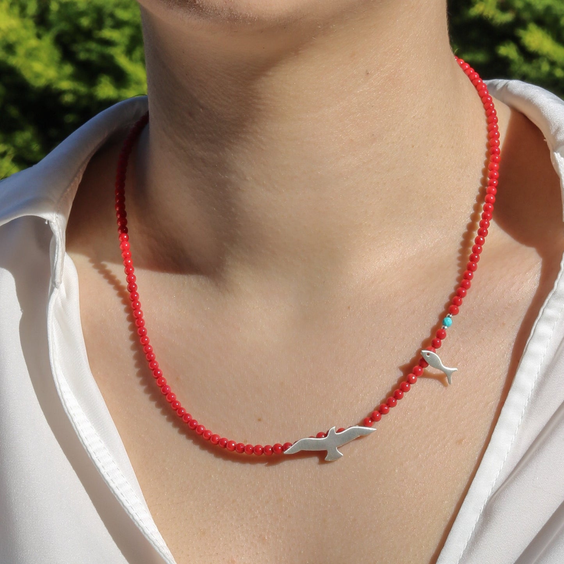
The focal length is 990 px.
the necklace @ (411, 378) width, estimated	14 centimeters
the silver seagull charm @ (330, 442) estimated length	3 centimeters
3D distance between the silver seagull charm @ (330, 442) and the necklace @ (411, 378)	4 centimeters
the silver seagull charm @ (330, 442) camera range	35 centimeters
